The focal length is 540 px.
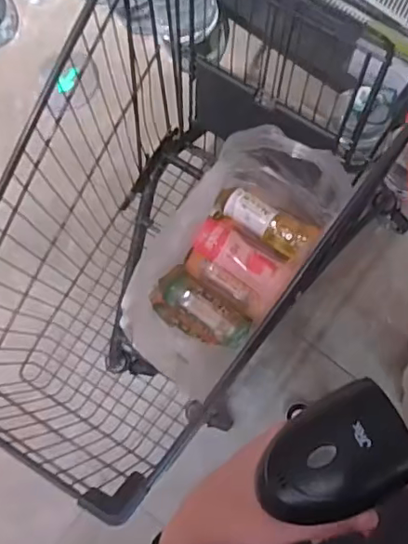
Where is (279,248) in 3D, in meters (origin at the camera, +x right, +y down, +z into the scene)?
(0.139, -0.043, 0.954)

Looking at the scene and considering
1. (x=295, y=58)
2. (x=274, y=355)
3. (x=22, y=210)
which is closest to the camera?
(x=22, y=210)

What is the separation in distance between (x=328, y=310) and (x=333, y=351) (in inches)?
4.52

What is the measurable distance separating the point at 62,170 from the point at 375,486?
2.243 feet

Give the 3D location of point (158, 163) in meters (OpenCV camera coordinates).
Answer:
(-0.084, -0.219, 1.095)

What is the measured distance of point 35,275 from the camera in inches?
36.14

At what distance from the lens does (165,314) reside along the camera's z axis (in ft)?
3.074

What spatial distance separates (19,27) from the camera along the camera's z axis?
1580mm

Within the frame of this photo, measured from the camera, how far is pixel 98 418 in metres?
0.985

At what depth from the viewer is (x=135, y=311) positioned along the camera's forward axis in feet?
3.074

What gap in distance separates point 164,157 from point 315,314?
58.8 centimetres

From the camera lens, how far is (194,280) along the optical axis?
3.123ft

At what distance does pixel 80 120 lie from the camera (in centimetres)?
81.7

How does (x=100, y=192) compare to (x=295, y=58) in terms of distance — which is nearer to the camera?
(x=100, y=192)

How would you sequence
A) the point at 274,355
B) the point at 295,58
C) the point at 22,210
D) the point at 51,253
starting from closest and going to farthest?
the point at 22,210, the point at 51,253, the point at 295,58, the point at 274,355

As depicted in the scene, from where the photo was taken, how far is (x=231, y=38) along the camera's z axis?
125.7 cm

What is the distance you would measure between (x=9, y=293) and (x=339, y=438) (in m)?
0.691

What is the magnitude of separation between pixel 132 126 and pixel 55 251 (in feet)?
0.817

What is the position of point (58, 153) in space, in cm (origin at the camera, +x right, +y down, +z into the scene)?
(-20.3, -17.1, 81.0)

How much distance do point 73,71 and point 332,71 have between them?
696 millimetres

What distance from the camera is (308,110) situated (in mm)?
1330

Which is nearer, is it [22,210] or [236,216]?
[22,210]

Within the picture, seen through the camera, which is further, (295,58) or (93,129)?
(295,58)
